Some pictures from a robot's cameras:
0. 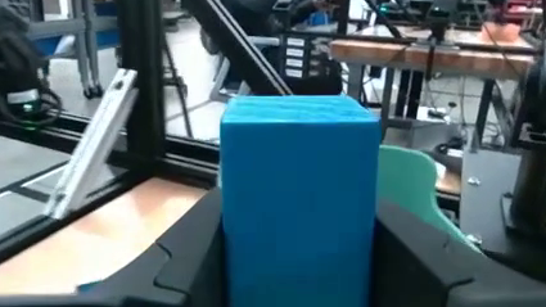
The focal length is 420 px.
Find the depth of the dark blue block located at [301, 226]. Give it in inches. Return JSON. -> {"answer_in": 3.2}
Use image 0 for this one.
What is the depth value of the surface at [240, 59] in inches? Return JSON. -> {"answer_in": 13.7}
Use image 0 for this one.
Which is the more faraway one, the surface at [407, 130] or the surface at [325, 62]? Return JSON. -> {"answer": "surface at [407, 130]"}
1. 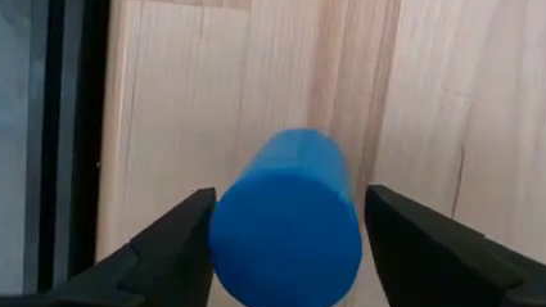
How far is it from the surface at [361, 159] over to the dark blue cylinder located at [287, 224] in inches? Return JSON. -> {"answer_in": 2.3}
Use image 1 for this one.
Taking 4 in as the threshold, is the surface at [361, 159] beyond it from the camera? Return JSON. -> {"answer": true}
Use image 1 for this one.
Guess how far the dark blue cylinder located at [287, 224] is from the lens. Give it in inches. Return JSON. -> {"answer_in": 3.2}
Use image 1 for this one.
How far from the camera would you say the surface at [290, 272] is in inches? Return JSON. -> {"answer_in": 3.3}
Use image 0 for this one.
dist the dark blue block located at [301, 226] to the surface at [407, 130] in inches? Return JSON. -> {"answer_in": 101.9}
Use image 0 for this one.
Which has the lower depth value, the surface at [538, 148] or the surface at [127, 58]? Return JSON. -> {"answer": "surface at [538, 148]"}
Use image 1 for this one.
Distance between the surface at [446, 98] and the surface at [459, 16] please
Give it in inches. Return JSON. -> {"answer_in": 1.0}
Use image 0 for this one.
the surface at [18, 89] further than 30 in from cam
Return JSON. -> {"answer": false}
